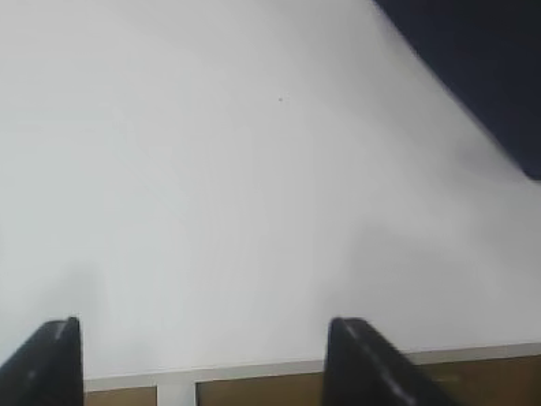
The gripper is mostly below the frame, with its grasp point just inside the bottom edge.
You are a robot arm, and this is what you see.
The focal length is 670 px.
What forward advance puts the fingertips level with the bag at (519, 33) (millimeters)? 250 mm
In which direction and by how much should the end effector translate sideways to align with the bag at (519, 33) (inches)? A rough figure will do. 6 in right
